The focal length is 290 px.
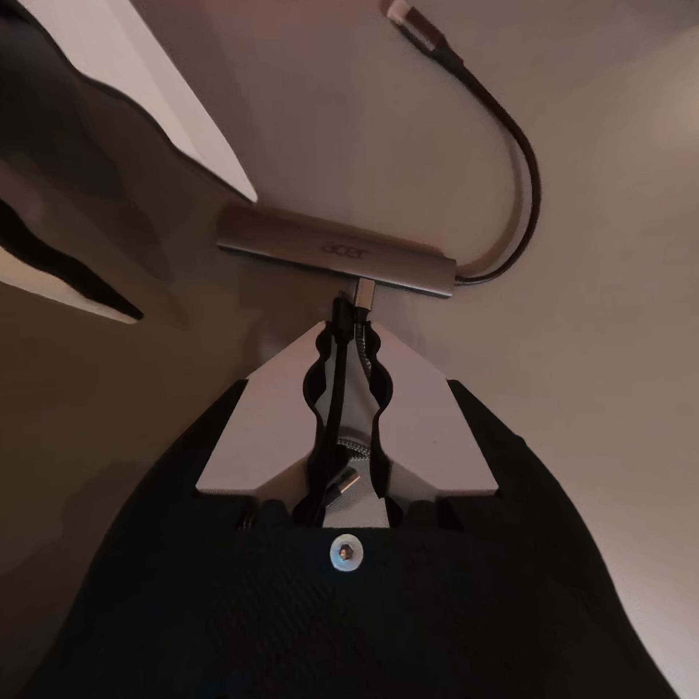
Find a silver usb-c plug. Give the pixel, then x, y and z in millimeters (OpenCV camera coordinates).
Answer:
(365,299), at (8, -25, 148)

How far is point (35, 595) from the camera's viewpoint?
146mm

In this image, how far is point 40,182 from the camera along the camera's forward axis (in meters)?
0.14

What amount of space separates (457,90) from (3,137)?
0.725 ft

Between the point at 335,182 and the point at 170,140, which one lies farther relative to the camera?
the point at 335,182

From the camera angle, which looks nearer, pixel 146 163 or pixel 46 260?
pixel 46 260

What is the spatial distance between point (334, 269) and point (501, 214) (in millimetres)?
102

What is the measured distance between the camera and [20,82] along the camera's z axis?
0.13 m

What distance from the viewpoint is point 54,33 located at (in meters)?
0.07

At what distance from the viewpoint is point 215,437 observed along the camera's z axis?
0.249 ft

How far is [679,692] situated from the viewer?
20.3 centimetres

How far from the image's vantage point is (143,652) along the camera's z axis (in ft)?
0.13

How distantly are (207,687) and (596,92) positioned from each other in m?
0.28

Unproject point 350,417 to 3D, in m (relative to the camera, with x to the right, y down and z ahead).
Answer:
(0.001, 0.038, 0.163)

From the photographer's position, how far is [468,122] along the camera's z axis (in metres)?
0.16

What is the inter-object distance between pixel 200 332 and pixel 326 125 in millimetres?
125

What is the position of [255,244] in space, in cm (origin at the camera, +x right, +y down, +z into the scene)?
(-4.6, -5.2, 14.5)

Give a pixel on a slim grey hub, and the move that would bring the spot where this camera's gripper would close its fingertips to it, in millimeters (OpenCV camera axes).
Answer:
(332, 242), offset (-8, -41, -3)
